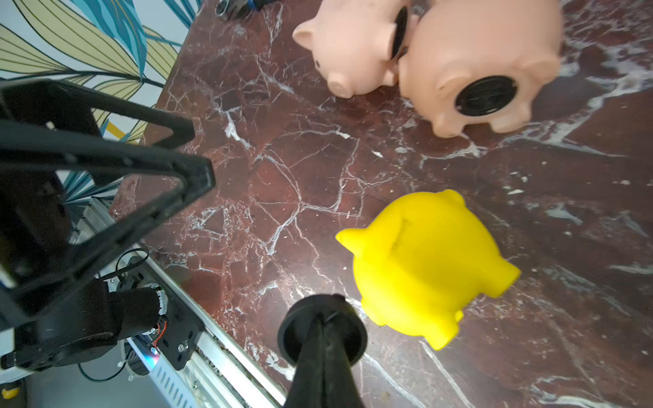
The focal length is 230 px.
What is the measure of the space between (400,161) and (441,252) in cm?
13.9

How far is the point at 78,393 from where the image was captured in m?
0.41

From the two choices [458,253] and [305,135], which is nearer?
[458,253]

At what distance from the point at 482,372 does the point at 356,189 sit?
0.687 feet

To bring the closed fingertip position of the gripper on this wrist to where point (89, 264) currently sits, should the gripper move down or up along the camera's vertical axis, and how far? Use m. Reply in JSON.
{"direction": "up", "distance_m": 0.027}

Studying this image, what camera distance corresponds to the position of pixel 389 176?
0.28 m

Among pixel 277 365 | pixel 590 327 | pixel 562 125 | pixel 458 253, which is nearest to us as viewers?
pixel 458 253

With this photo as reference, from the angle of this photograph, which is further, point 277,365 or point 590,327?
point 277,365

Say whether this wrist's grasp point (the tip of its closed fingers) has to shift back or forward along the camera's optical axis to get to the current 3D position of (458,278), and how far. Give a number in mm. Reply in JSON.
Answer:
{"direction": "forward", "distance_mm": 58}

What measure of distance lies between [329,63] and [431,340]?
0.25 meters

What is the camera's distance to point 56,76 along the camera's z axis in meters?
0.41

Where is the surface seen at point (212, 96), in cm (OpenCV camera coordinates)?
(-19.5, -17.6, 41.5)

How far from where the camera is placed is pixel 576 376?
19.3 cm

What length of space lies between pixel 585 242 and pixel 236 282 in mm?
387

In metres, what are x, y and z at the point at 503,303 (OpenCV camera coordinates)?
(0.174, 0.091, 0.218)

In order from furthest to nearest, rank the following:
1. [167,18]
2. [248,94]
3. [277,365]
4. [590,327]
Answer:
[167,18]
[248,94]
[277,365]
[590,327]

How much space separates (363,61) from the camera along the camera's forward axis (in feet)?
0.76

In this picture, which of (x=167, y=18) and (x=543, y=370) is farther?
(x=167, y=18)

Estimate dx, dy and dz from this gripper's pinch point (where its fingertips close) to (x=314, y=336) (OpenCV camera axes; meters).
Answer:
(-0.003, -0.005, -0.013)

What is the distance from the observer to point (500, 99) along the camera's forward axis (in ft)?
0.64

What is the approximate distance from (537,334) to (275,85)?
42.1 cm

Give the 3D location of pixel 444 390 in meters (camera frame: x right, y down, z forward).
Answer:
(0.121, 0.173, 0.224)

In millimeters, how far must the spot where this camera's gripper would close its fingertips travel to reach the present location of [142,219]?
90

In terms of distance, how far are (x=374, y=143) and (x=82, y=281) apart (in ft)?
0.90

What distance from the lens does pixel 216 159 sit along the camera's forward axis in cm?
38.7

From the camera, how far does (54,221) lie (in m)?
0.09

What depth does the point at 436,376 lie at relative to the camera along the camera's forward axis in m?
0.23
